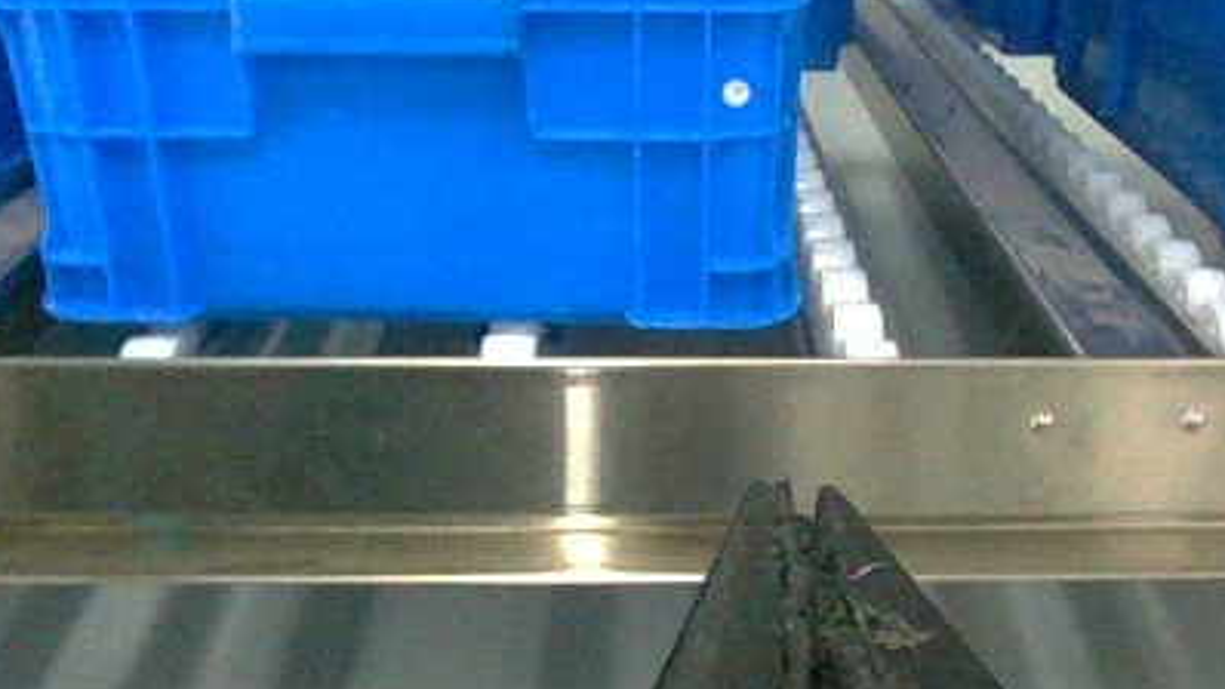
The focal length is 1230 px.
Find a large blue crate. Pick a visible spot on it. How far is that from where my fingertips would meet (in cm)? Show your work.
Where the fingertips would meet: pixel (782, 537), depth ≈ 10.1 cm
Large blue crate: pixel (398, 78), depth ≈ 45.7 cm
Forward = object depth - fingertip depth = 45.7 - 10.1 = 35.6 cm
Right of the fingertips ≈ -11.1 cm
Down from the fingertips ≈ -9.0 cm
Total distance = √(forward² + right² + down²) = √(35.6² + (-11.1)² + (-9.0)²) = 38.4 cm
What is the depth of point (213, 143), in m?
0.47
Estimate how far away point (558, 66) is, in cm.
45.3
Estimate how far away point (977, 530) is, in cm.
47.5
